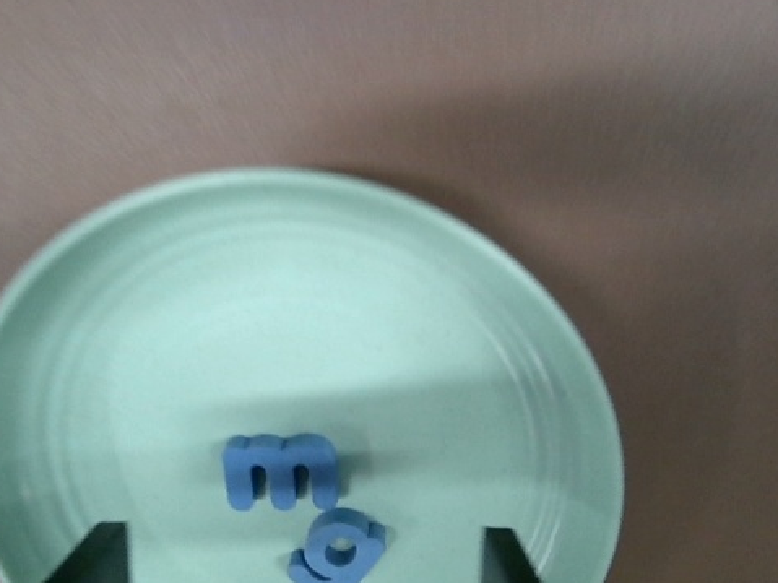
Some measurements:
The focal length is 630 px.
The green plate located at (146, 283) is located 9.4 cm from the end effector's fingertips.
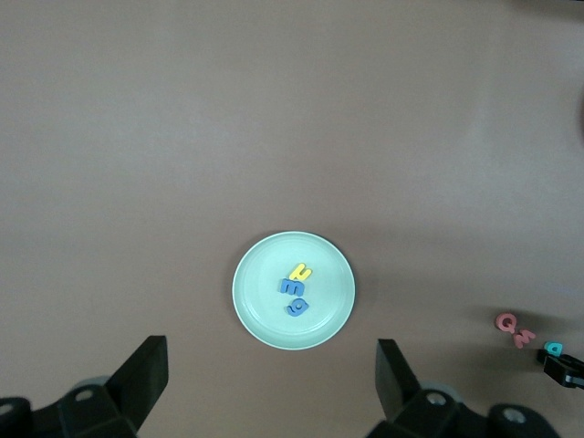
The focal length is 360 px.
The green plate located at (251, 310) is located 44.3 cm from the end effector's fingertips.
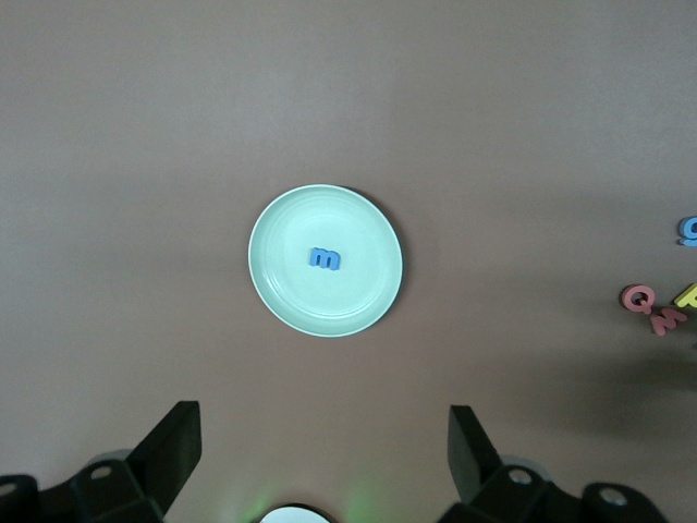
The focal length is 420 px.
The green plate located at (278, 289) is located 41.8 cm from the end effector's fingertips.
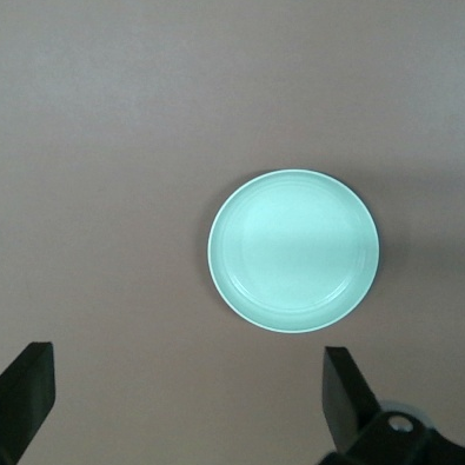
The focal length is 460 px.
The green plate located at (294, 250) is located 40.7 cm from the end effector's fingertips.
